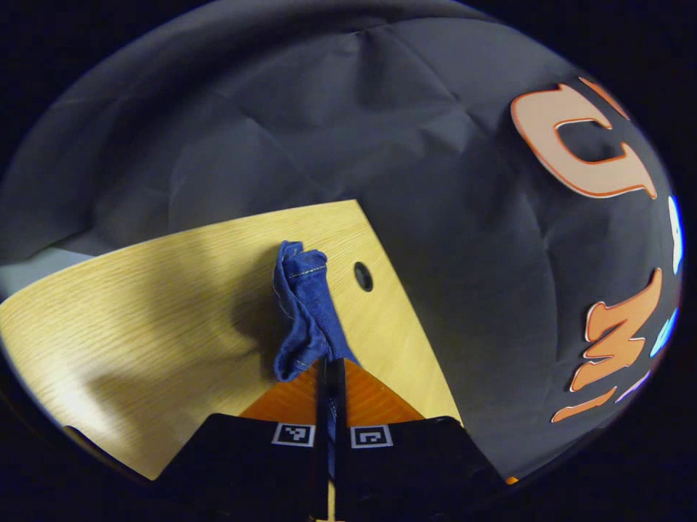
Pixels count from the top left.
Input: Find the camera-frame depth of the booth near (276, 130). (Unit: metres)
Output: 0.434 metres
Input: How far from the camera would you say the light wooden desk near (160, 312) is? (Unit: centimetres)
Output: 13.3 centimetres
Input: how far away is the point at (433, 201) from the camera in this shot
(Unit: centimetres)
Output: 46.1 centimetres
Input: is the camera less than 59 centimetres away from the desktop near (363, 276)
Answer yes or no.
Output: Yes
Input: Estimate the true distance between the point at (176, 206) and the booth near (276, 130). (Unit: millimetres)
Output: 372 millimetres
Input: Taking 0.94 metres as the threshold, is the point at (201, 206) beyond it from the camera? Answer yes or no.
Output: No
